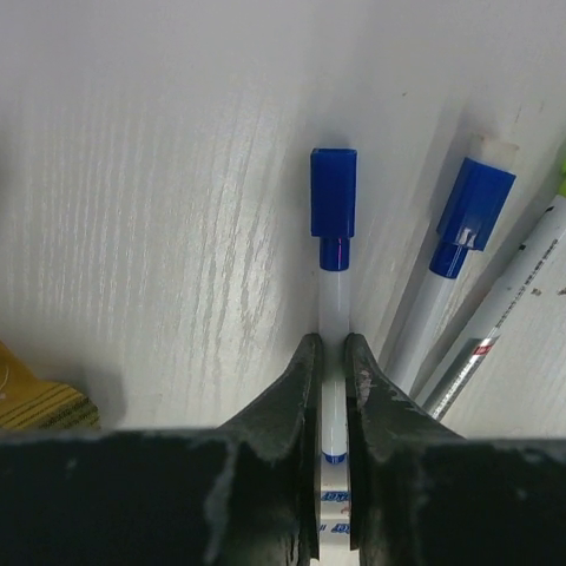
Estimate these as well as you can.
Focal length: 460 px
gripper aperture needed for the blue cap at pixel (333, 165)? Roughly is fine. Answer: 1 cm
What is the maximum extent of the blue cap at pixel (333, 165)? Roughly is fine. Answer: About 3 cm.
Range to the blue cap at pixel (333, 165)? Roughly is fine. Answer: I'd say 12 cm.
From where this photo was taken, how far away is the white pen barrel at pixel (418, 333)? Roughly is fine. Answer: That's 14 cm.
